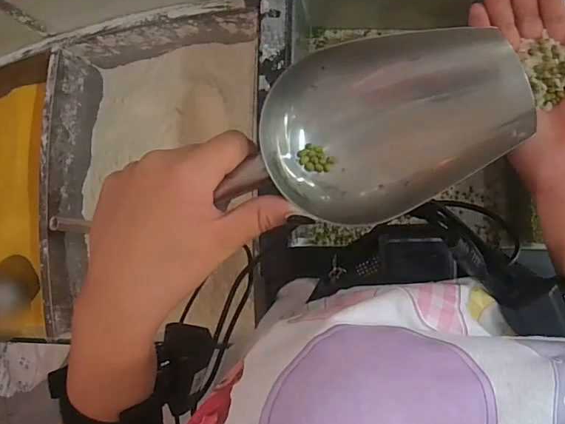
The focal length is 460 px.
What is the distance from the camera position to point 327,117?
0.263 meters

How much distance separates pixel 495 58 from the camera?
22.7cm

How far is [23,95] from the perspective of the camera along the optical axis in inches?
27.82

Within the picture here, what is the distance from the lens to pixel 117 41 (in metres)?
0.568

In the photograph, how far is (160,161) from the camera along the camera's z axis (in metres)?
0.217
